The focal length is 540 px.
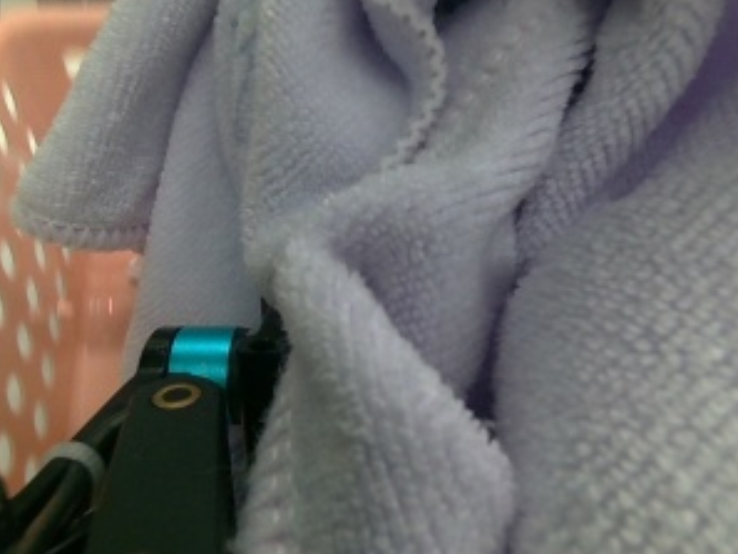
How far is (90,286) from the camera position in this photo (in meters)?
0.194

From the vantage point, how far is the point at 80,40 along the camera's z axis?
16.0 centimetres

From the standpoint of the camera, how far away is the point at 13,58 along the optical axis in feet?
0.491

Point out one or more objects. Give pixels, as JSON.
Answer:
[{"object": "cloth", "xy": [530, 291]}]

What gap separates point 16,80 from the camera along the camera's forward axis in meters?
0.151

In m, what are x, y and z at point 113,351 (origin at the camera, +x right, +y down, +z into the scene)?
(-0.090, 0.026, 0.187)

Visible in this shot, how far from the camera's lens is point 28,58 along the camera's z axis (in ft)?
0.507

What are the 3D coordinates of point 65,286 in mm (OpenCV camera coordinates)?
(-102, 3, 179)

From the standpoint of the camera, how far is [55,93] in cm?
16.7

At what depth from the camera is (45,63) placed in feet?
0.525

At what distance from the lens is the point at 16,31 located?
0.150 meters
